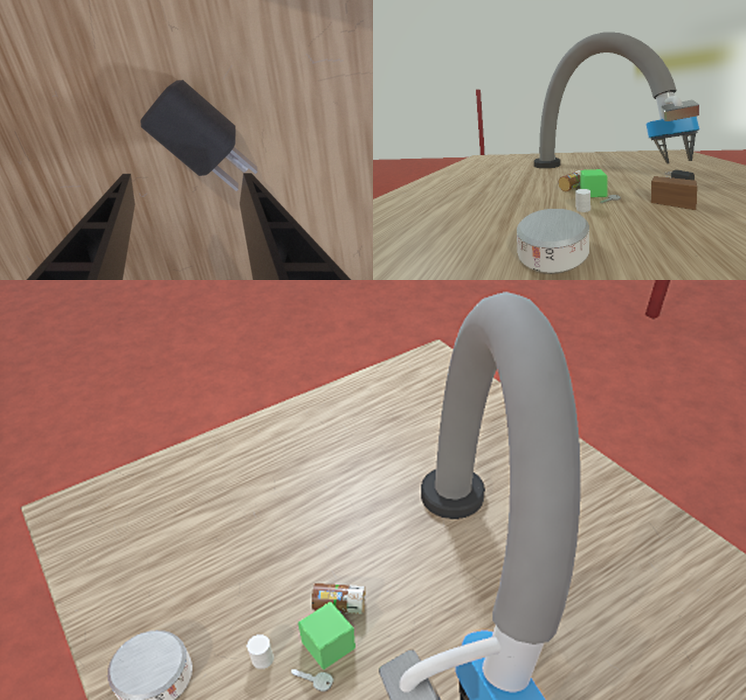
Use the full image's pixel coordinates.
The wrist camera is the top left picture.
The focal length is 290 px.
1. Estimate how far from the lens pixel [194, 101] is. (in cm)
about 13.0 cm
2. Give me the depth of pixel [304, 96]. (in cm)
about 14.5 cm
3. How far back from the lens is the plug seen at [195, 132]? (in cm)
about 12.6 cm
